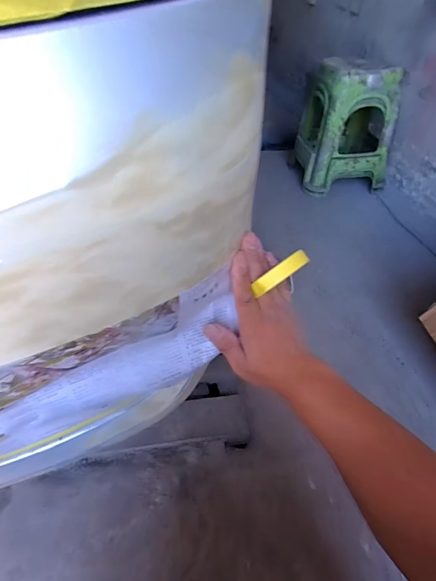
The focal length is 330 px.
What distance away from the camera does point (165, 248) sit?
239 mm

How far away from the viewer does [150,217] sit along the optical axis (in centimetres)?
22.0

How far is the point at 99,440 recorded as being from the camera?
1.399 ft

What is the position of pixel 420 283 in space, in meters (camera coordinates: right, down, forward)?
(0.754, -0.028, 1.252)

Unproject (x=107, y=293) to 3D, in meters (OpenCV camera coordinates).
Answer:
(-0.078, 0.002, 0.234)

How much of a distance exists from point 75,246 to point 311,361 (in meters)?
0.252

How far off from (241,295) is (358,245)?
1355mm

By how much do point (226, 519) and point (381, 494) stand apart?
0.489 meters

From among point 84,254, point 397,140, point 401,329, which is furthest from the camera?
point 397,140

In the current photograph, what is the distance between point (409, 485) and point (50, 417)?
0.328 m

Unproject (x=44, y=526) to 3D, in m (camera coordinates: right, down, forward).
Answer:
(-0.327, 0.444, 0.617)

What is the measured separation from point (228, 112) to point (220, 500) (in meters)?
0.710

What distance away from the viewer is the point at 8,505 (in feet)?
2.094

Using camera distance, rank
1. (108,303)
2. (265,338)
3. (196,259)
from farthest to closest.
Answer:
(265,338), (196,259), (108,303)

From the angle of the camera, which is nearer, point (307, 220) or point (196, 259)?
point (196, 259)

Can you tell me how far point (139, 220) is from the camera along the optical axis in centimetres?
21.6

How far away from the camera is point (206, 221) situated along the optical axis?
9.88 inches

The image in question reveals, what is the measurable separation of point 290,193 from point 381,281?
63.4 centimetres

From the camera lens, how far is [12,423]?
1.031 feet

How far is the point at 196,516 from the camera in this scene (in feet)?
2.137

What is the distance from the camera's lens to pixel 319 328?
45.25 inches

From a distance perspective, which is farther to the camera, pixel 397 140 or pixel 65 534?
pixel 397 140

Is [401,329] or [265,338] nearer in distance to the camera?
[265,338]
